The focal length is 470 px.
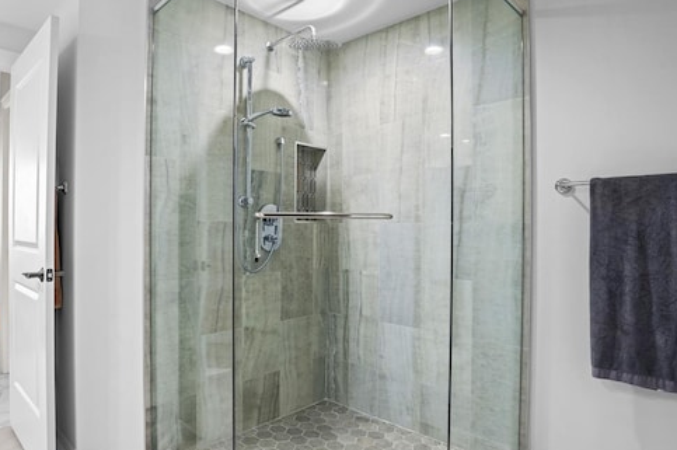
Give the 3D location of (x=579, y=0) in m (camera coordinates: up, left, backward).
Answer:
(0.94, -1.00, -2.06)

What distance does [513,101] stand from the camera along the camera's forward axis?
2148 millimetres

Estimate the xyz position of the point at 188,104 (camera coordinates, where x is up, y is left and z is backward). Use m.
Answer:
(0.50, 0.63, -1.90)

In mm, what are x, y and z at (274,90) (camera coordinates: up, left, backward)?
(559, 273, -1935)

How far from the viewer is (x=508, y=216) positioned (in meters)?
2.13

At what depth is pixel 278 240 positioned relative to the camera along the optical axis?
2.04 meters

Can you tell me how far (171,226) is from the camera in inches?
78.0

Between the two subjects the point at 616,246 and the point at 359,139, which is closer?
the point at 616,246

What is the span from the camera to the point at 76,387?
6.65 feet

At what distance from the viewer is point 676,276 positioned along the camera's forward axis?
178 cm

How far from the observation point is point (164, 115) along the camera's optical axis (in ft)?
6.57

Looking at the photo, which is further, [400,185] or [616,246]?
[400,185]

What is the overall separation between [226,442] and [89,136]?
1.45m

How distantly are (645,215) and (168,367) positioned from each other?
201 centimetres

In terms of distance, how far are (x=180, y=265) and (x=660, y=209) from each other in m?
1.88

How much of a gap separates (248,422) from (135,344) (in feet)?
2.04

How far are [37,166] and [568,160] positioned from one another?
92.9 inches

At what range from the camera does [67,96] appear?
7.05 feet

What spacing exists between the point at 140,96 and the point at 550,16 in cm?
184

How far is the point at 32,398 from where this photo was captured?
81.6 inches
